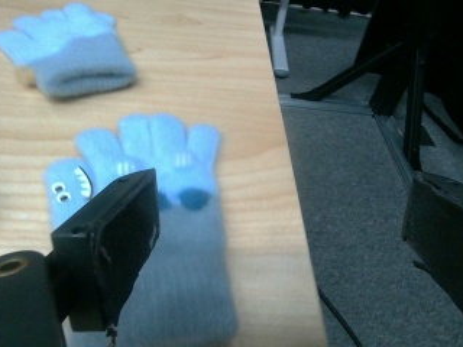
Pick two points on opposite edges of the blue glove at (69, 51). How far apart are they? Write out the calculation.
Physical size ≈ 6.7 cm
Opposite edges: (18, 66), (117, 39)
Size in pixels = √((117 - 18)² + (66 - 39)²) = 103 px
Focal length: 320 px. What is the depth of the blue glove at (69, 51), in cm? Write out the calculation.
Depth = focal length · physical size / size in pixels = 320 · 6.7 / 103 = 20.8 cm
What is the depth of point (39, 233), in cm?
13.6
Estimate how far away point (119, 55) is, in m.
0.214
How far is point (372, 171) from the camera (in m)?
1.054
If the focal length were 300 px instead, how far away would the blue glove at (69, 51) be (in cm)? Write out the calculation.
Depth = focal length · physical size / size in pixels = 300 · 6.7 / 103 = 19.5 cm
